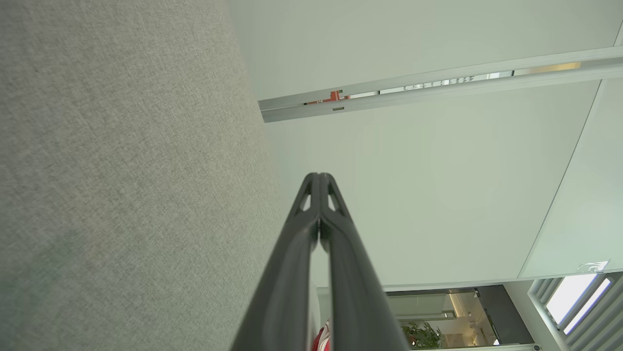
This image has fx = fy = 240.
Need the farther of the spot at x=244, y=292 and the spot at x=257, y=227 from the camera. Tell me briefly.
the spot at x=257, y=227
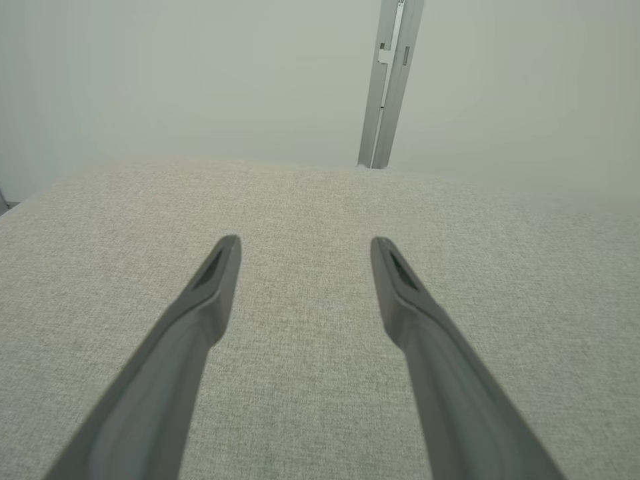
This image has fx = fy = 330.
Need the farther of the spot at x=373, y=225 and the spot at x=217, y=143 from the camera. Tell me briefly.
the spot at x=217, y=143
